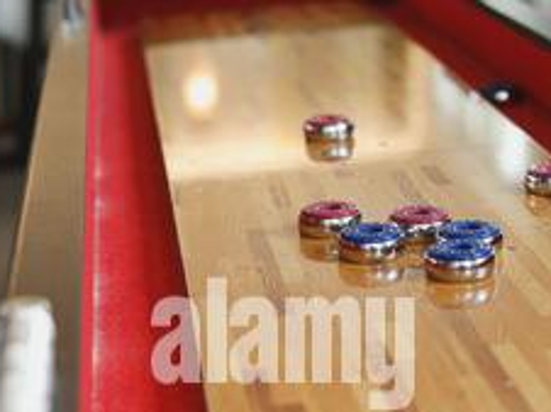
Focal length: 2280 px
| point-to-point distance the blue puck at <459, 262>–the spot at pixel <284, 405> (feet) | 1.0 |
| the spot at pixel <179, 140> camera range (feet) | 8.1 |
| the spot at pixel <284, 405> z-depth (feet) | 5.4 |
